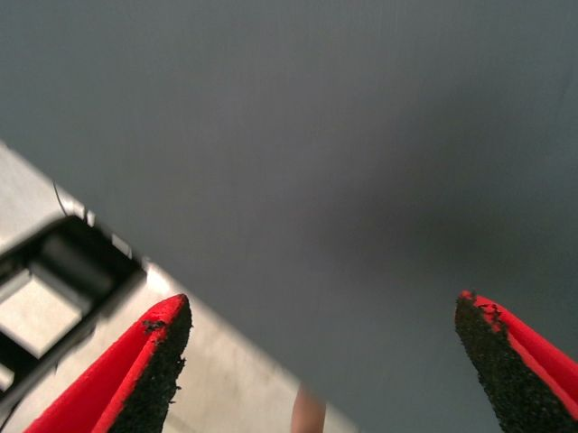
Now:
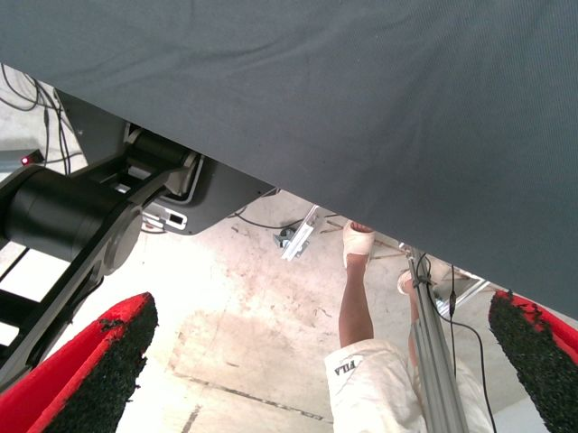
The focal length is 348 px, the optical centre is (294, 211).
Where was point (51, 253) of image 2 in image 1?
[60, 294]
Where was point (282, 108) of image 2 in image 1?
[289, 329]
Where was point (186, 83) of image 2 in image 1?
[225, 288]
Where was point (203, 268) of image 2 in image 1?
hidden
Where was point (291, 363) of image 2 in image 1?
[233, 410]
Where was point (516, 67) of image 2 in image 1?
[464, 377]
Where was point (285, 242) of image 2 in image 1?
hidden
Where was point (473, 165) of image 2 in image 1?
[419, 417]
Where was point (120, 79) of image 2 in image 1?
[177, 267]
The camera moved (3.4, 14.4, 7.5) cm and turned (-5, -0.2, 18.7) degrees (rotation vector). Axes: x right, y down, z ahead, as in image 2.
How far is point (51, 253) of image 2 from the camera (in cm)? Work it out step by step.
In image 1: (60, 294)
Lens distortion: small
Corrected for the turn = (60, 294) rotated by (5, 0.2, -18.7) degrees = (101, 331)
Shift in y = 331 − 253 = 78 px
Pixels from centre = 331 − 211 = 120 px
Depth = (focal length × move down − pixels from centre × move ahead) ÷ shift = (348 × 14.4 − 120 × 7.5) ÷ 78 = (5011.2 − 900) ÷ 78 = 4111.2 ÷ 78 = 52.7 cm
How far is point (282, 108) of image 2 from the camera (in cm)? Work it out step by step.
In image 1: (289, 329)
Lens distortion: small
Corrected for the turn = (289, 329) rotated by (5, 0.2, -18.7) degrees = (323, 292)
Shift in y = 292 − 108 = 184 px
Pixels from centre = 292 − 211 = 81 px
Depth = (focal length × move down − pixels from centre × move ahead) ÷ shift = (348 × 14.4 − 81 × 7.5) ÷ 184 = (5011.2 − 607.5) ÷ 184 = 4403.7 ÷ 184 = 23.9 cm
